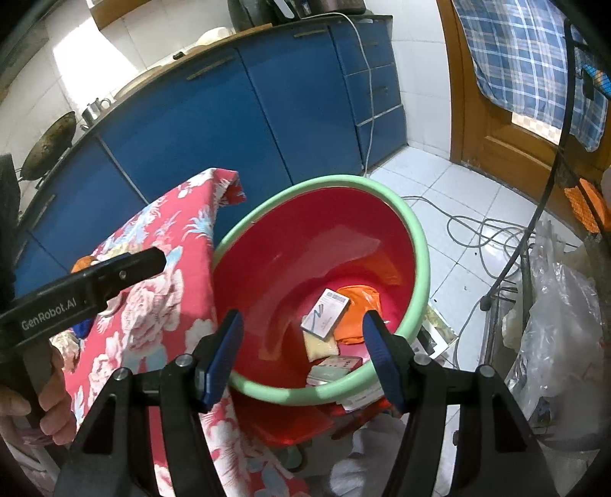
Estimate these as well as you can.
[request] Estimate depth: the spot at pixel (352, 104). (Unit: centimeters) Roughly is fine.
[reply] 83 centimeters
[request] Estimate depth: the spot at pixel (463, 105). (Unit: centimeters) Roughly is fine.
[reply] 71 centimeters
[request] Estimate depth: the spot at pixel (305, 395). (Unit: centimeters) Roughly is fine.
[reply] 15 centimeters
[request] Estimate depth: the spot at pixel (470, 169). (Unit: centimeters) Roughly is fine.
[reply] 93 centimeters
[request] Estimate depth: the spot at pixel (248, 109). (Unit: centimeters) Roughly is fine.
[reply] 62 centimeters
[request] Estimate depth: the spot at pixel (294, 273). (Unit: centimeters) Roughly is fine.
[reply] 40 centimeters
